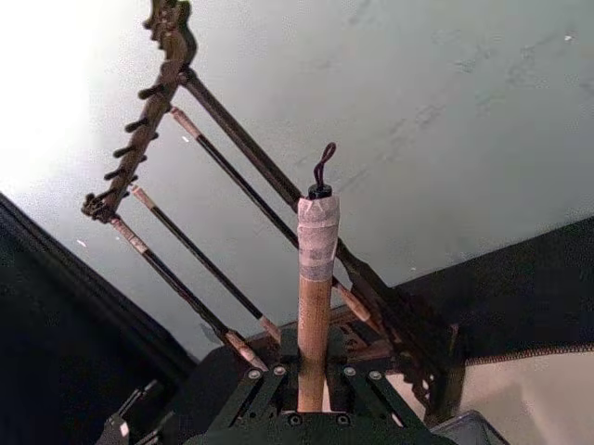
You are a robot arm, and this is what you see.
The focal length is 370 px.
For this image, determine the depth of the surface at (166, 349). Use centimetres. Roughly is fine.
Looks like 105 cm.
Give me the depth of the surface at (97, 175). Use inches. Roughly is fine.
Roughly 29 in.
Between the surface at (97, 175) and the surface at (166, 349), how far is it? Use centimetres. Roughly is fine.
They're about 56 cm apart.
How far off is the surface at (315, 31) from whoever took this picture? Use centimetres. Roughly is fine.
Roughly 37 cm.
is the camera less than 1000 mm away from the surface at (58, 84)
Yes
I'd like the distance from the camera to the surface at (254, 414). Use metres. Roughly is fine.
0.12 m.
